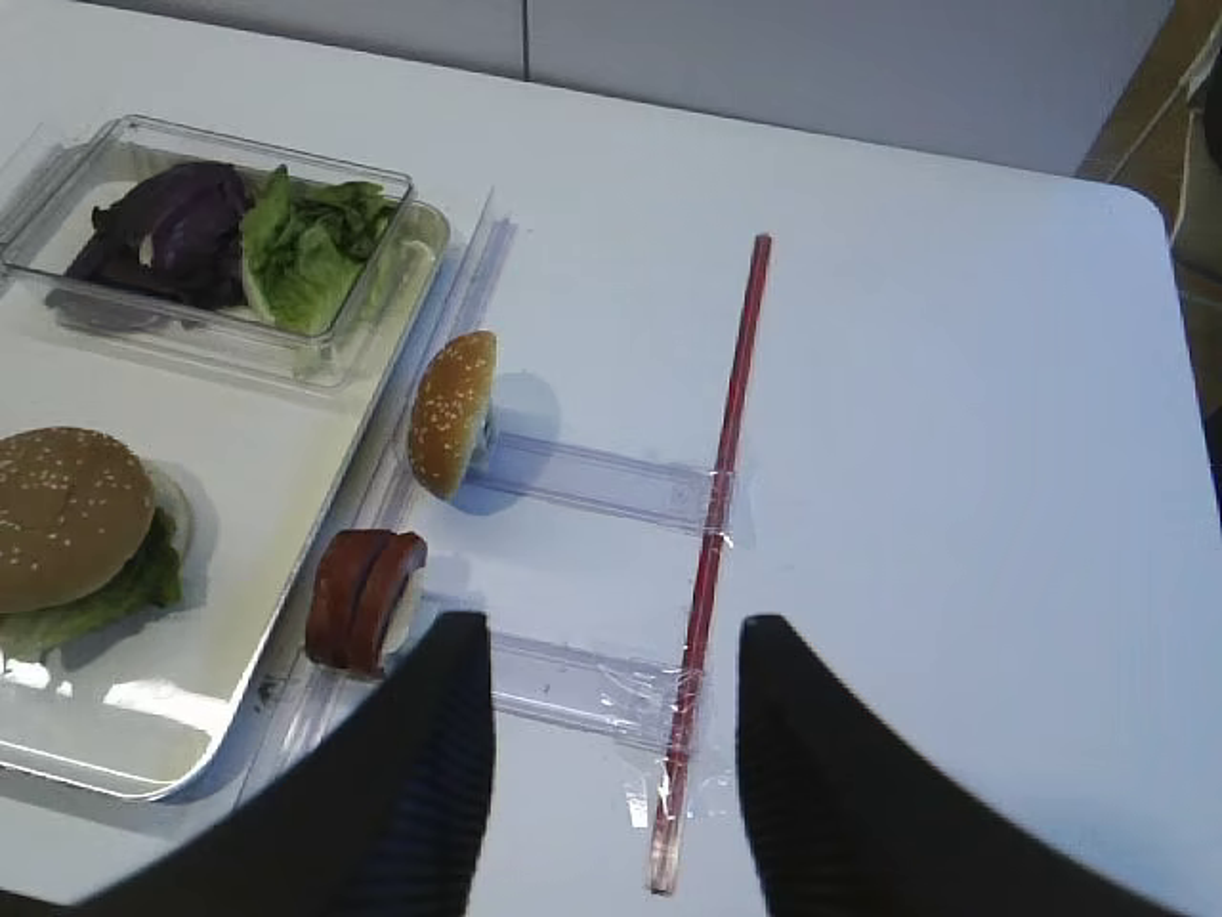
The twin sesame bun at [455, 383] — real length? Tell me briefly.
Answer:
0.079 m or so.
